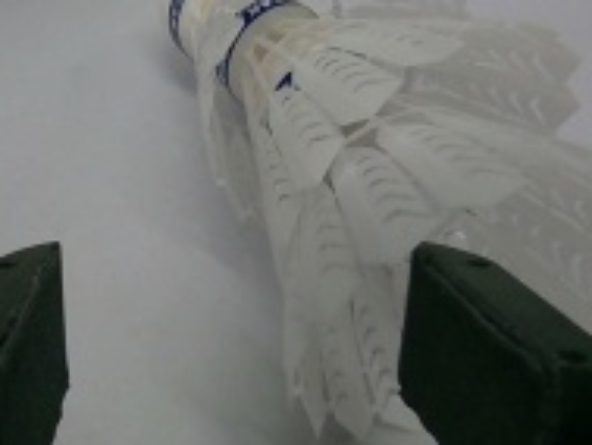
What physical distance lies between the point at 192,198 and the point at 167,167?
0.039 ft

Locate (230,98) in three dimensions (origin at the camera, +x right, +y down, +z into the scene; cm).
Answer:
(-1.4, -2.5, 14.1)

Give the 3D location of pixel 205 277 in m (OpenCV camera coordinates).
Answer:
(-0.020, 0.012, 0.150)

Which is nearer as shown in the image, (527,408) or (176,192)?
(527,408)

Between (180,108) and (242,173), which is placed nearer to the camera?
(242,173)

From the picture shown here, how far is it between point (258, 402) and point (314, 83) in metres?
0.064

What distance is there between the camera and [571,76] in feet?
0.617

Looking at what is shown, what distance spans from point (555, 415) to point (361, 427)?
0.065 meters

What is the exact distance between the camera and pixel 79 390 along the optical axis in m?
0.133

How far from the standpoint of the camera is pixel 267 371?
0.138m

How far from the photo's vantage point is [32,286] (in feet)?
0.265

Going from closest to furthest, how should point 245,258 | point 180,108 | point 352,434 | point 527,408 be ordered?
point 527,408 → point 352,434 → point 245,258 → point 180,108

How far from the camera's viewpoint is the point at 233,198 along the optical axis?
0.150 m

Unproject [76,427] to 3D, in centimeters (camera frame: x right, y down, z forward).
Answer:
(-4.3, 4.1, 12.8)

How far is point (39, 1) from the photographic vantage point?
0.205 m

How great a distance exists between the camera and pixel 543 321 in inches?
3.13

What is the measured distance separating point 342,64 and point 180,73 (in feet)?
0.309

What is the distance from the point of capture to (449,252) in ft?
0.313

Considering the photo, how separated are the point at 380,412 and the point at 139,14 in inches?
5.35

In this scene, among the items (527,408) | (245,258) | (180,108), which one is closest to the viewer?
(527,408)

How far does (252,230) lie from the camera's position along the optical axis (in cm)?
15.8

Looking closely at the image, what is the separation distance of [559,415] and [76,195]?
12.3cm

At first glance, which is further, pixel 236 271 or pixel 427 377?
pixel 236 271
